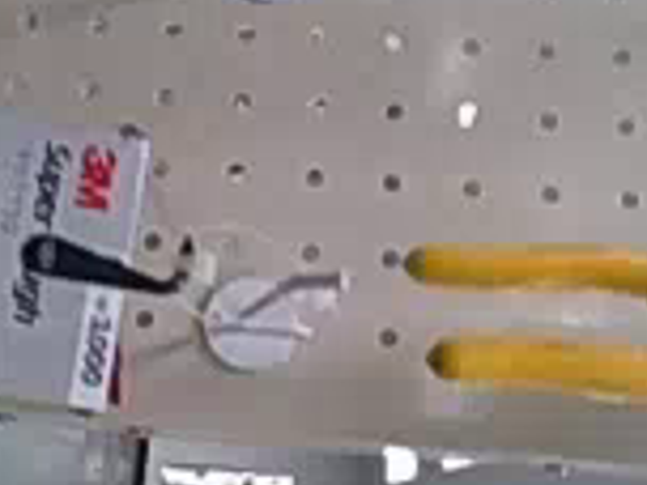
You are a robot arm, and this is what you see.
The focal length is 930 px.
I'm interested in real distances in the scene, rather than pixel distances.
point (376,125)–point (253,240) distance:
65 mm
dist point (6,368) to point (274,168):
147 mm
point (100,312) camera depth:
238 mm
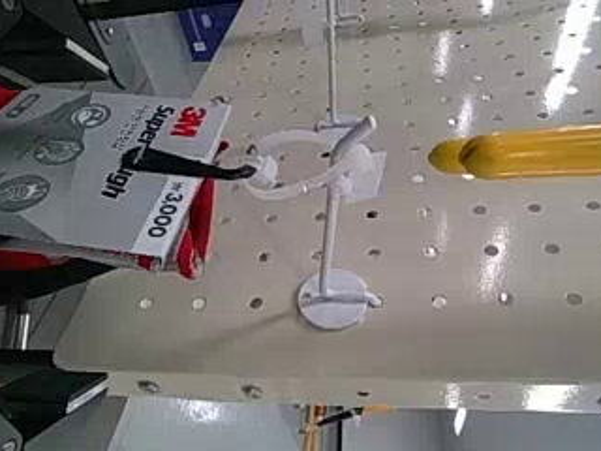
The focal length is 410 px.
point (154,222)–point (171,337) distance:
94 mm
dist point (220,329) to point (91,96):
115 mm
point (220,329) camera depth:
192 mm
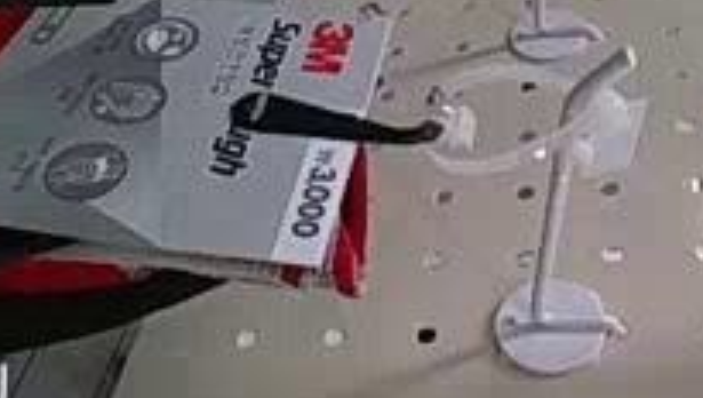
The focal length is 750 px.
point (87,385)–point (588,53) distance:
533 mm
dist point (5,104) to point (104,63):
22 mm
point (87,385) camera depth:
664 mm
